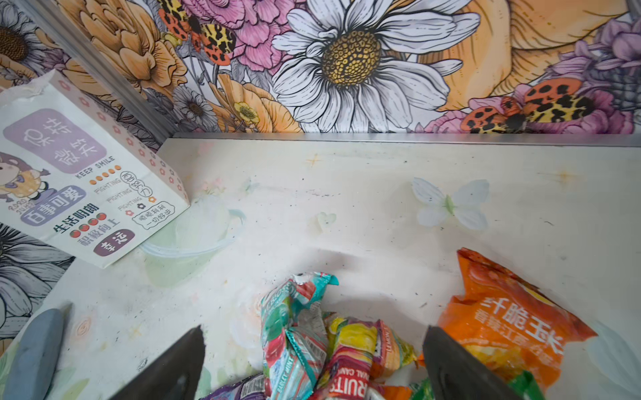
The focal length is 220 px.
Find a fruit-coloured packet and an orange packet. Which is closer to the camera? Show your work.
Fruit-coloured packet: at (292, 332), depth ≈ 22.8 cm
Orange packet: at (504, 321), depth ≈ 19.3 cm
Depths: 19.3 < 22.8
Closer: orange packet
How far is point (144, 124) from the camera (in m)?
0.677
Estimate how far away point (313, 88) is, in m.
0.429
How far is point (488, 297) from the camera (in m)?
0.201
